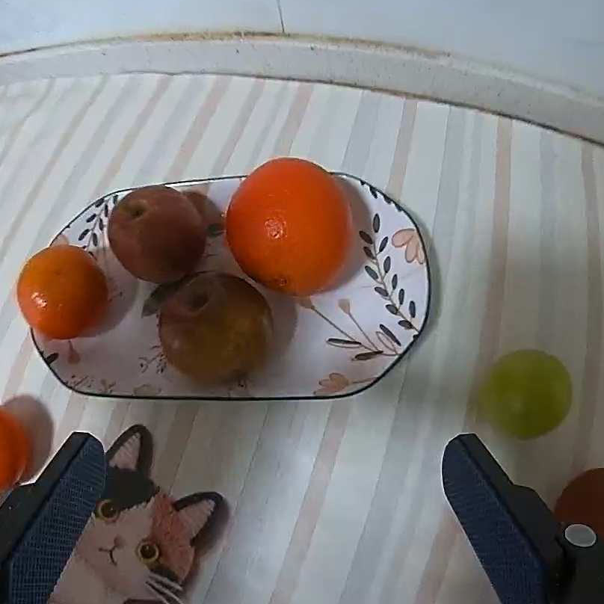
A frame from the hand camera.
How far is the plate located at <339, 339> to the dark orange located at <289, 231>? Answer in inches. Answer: 3.2 inches
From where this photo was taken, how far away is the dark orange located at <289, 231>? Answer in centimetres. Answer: 24.4 centimetres
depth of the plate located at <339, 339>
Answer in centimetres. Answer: 28.7 centimetres
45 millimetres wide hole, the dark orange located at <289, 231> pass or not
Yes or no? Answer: no
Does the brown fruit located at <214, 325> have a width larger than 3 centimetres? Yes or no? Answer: yes
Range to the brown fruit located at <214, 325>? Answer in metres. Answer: 0.242 metres
